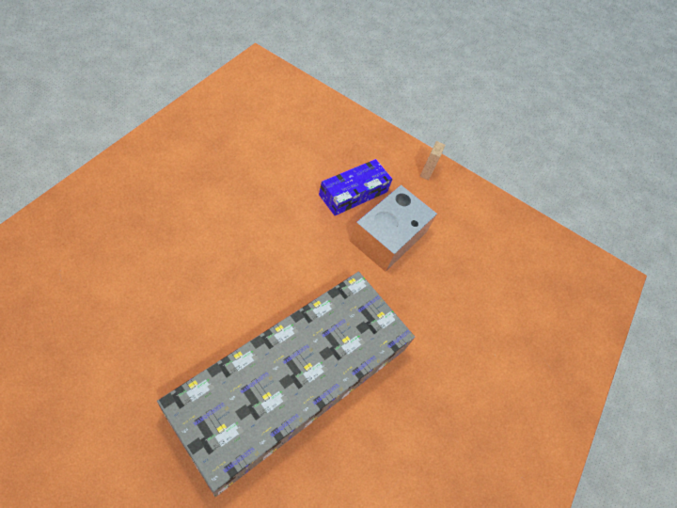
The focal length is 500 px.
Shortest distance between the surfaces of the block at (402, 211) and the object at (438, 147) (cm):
7.2cm
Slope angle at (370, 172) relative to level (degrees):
0 degrees
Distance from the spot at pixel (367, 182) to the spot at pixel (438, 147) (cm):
11.7cm
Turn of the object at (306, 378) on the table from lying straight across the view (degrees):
39 degrees
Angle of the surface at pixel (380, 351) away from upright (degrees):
90 degrees
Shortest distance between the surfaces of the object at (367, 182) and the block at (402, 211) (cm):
2.1cm
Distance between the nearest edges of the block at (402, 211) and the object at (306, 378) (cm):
5.0cm
